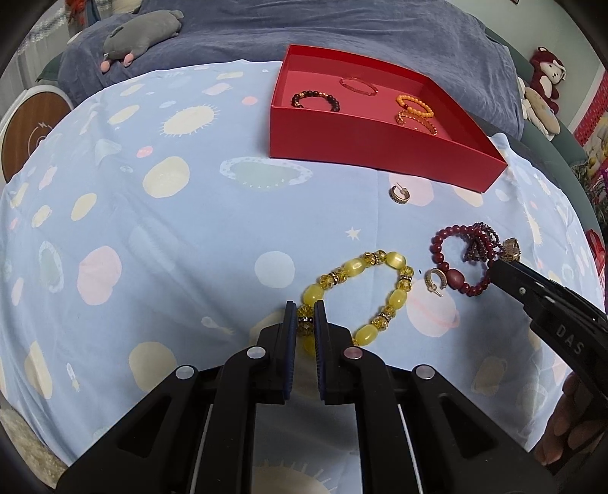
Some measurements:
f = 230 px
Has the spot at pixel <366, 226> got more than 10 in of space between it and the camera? No.
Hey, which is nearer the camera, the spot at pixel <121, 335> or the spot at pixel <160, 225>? spot at pixel <121, 335>
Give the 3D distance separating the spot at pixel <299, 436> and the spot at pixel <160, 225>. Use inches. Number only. 6.1
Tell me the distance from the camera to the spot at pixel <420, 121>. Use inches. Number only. 10.2
